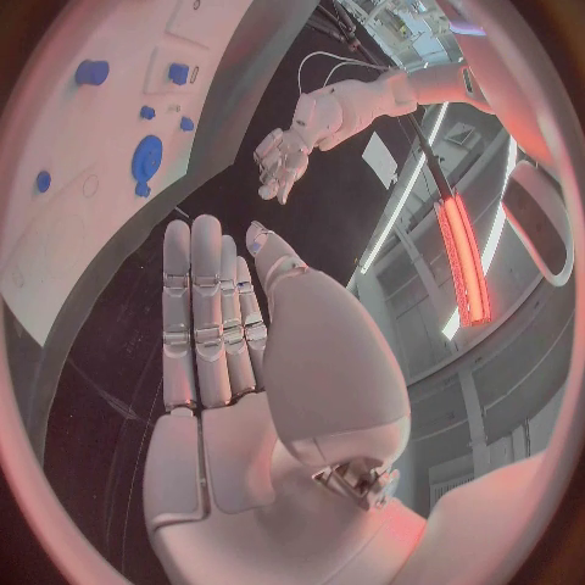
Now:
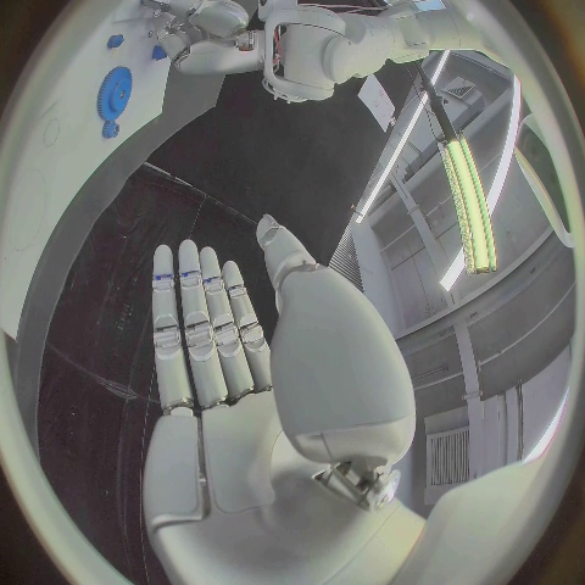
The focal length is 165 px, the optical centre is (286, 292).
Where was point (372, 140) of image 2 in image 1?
[375, 197]
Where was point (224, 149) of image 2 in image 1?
[239, 200]
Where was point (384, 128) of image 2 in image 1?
[387, 186]
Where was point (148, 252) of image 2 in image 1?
[162, 286]
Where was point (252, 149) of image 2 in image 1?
[264, 203]
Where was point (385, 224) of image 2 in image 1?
[390, 274]
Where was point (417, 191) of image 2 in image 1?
[420, 241]
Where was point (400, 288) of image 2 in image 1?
[404, 337]
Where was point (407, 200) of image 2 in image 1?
[411, 250]
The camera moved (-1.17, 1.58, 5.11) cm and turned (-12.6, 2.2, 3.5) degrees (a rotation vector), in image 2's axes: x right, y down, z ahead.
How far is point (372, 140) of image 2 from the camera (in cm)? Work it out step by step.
Match in image 1: (375, 197)
Lens distortion: too large to triangulate
Depth by eye ≈ 86.9 cm
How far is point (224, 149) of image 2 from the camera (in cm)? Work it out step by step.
Match in image 1: (239, 200)
Lens distortion: too large to triangulate
Depth by eye ≈ 75.1 cm
